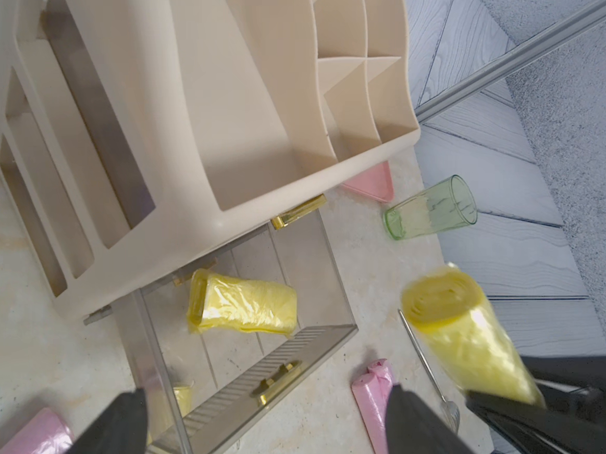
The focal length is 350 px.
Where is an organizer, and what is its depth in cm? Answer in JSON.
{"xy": [205, 62], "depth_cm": 17.3}
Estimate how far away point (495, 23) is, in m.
0.673
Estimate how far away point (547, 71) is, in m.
0.707
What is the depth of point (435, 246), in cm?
76.4
